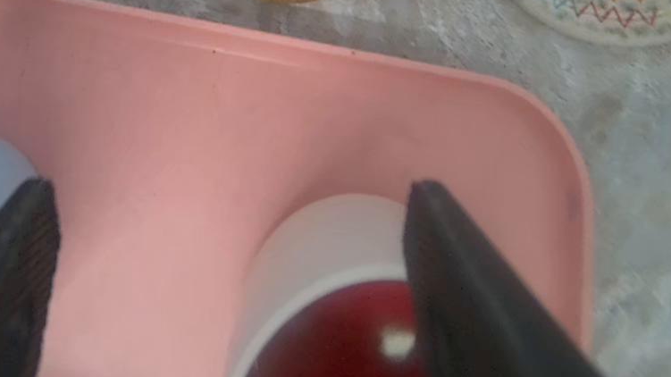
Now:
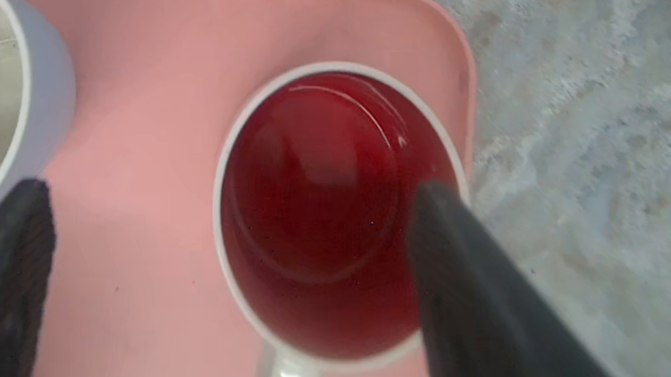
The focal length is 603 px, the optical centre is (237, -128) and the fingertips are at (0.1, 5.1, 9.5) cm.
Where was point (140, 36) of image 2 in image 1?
[130, 143]
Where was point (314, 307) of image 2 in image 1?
out of view
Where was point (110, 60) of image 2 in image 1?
[95, 172]
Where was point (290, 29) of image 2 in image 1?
[327, 131]
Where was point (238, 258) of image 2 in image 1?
out of view
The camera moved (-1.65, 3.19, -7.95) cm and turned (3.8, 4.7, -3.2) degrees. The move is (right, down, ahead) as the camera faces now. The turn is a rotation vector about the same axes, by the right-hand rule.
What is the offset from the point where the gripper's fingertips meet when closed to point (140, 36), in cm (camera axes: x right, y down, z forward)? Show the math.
In image 1: (130, 143)
Lens distortion: small
With the camera's turn undone = (130, 143) rotated by (-3.8, -4.7, 3.2) degrees = (57, 190)
Shift in y = 190 - 36 = 154 px
Pixels from centre = 190 - (-128) = 318 px
Depth = (focal length * move down - pixels from centre * move ahead) / shift = (603 * 3.19 - 318 * (-7.95)) / 154 = (1923.57 - (-2528.1)) / 154 = 4451.67 / 154 = 28.9 cm
Right of the camera ~ -4.6 cm
Down from the camera ~ 7.3 cm
Offset = (right, down, depth) - fingertips = (-4.6, 7.3, 28.9) - (0.1, 5.1, 9.5) = (-4.7, 2.2, 19.4) cm
Is that point where the fingertips would close? no
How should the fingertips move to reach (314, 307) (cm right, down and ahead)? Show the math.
In image 1: out of view, so can't triangulate
Depth by eye ~ 22.6 cm
Right of the camera ~ 2.9 cm
Down from the camera ~ 15.3 cm
Offset = (right, down, depth) - fingertips = (2.9, 15.3, 22.6) - (0.1, 5.1, 9.5) = (2.8, 10.2, 13.1) cm
Is that point where the fingertips would close? no
